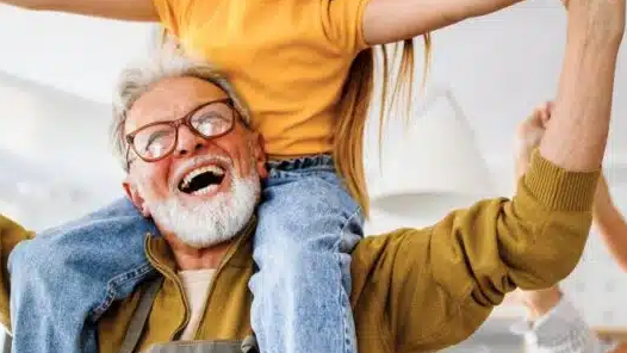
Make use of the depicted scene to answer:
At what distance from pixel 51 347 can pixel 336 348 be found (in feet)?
1.04

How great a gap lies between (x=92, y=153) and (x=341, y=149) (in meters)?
4.46

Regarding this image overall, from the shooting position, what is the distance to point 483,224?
121cm

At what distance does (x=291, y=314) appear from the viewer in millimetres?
1139

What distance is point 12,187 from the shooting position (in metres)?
5.96

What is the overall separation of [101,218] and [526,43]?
3.00 metres

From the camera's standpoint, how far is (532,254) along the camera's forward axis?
1.16 m

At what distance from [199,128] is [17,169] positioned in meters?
4.60

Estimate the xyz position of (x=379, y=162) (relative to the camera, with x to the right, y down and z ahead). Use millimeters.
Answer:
(95, -20, 1731)

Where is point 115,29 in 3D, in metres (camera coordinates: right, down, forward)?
(-0.73, -0.54, 4.49)

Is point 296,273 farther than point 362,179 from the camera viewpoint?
No

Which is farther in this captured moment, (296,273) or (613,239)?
(613,239)

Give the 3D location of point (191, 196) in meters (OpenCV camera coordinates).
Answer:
(-0.13, 0.02, 1.30)

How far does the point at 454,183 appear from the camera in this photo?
284 centimetres

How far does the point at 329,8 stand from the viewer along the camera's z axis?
1.30m

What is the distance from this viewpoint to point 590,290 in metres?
5.34

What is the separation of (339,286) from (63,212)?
5100 millimetres

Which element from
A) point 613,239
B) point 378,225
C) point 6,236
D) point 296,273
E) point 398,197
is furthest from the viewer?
point 378,225

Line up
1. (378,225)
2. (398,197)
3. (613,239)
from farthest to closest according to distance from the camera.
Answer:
(378,225) → (398,197) → (613,239)

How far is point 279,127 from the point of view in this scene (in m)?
1.35

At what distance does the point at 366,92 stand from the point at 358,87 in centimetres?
1

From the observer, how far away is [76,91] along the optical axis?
5.33 metres

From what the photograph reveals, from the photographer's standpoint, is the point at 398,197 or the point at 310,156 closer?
the point at 310,156
